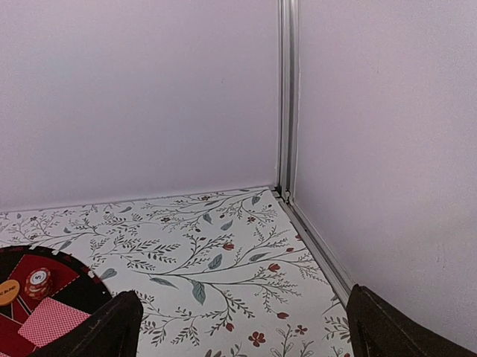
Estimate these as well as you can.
> Aligning with the pink card near [54, 319]. Lateral correction? Vertical correction? Reply in plain English.
21.8 centimetres left and 15.2 centimetres down to line up with the pink card near [54, 319].
> fingertips to the pink card near [54, 319], forward component along the gripper's pointing direction only? Tell me briefly.
5.7 centimetres from the fingertips.
